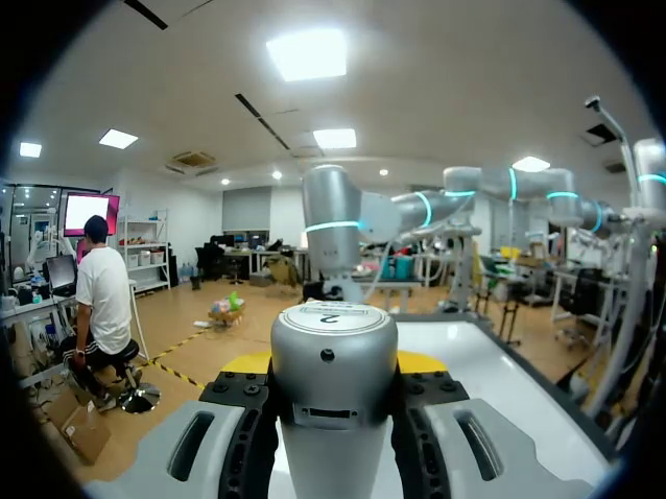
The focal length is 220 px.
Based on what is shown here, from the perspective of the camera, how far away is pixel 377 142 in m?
3.233

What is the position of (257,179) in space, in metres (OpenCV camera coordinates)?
(-1.795, -1.679, 4.857)

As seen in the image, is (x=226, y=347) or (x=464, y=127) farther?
(x=464, y=127)

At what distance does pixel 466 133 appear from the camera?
2.419 m

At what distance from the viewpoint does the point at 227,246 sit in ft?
17.191

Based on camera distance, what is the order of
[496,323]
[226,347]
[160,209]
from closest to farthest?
[226,347], [496,323], [160,209]

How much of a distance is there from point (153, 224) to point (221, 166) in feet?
6.425

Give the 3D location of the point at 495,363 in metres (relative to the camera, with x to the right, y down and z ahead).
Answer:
(0.396, 0.276, 0.377)

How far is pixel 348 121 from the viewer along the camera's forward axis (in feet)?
8.637

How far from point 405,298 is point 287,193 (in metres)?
4.421

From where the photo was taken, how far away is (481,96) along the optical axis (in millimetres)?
1530

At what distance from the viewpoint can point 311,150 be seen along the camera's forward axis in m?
3.657

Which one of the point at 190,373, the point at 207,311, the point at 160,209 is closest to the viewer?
the point at 190,373

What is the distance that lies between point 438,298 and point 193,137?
191.50 inches

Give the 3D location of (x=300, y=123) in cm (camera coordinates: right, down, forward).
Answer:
(-45.8, -173.0, 266.8)

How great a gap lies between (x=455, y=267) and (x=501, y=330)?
2.848 feet

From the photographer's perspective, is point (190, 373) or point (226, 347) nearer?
point (190, 373)

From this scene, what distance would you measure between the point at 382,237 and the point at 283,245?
4.997 meters

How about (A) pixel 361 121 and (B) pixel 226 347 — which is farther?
(A) pixel 361 121

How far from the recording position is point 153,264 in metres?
3.339

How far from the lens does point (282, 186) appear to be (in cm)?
530.1

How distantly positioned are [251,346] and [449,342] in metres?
1.971

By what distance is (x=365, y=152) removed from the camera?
3670mm
